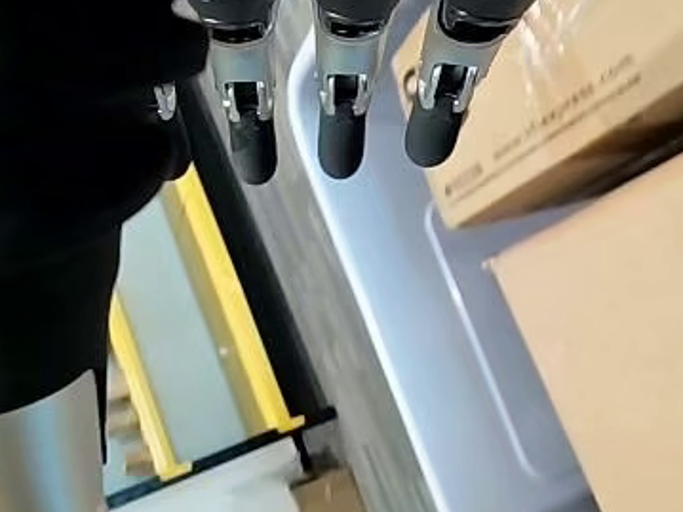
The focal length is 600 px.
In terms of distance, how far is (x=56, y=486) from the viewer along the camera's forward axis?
0.224 feet

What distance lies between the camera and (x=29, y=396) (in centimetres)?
6.1

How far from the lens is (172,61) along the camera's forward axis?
5.8 centimetres

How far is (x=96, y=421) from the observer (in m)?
0.07

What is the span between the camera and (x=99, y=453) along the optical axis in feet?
0.24

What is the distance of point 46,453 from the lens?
0.07m

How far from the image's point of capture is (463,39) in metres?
0.13

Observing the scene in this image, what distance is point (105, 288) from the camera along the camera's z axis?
0.06 meters
